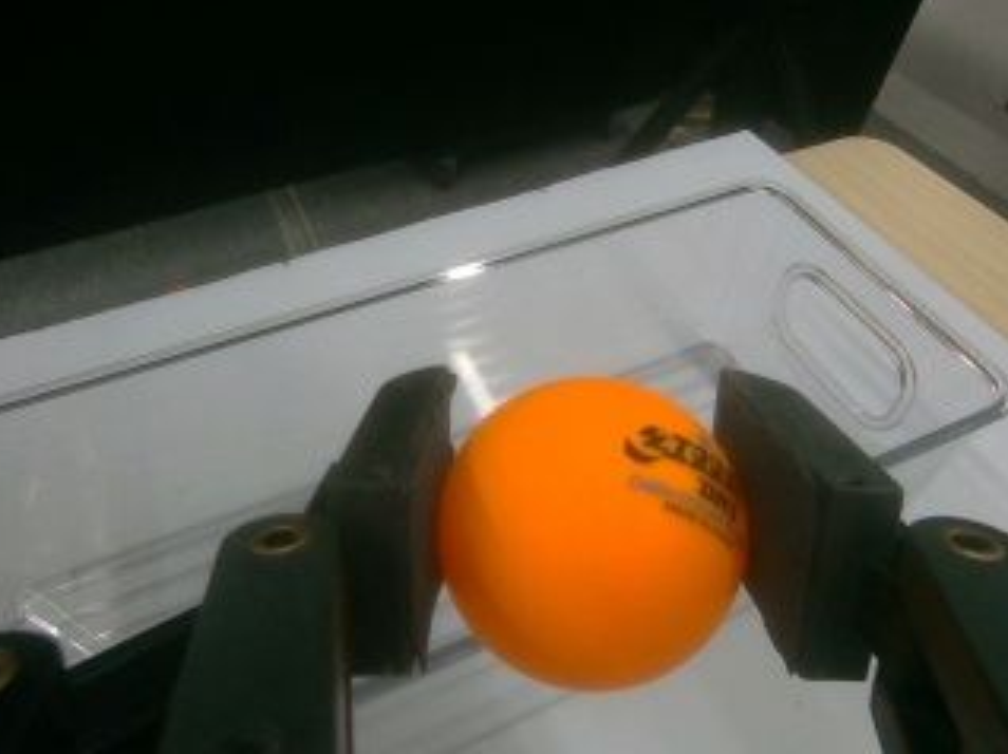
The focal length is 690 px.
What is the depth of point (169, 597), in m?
0.202
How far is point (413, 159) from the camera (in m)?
1.398
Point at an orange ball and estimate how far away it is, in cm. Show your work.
Location: (588, 527)
Edges: (592, 378), (592, 689)
Span in the image = 689 − 378 = 311 px
Actual span ≈ 3.6 cm
Depth = focal length × actual span / span in the image = 690 × 3.6 / 311 = 8.0 cm
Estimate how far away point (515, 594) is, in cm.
7.6
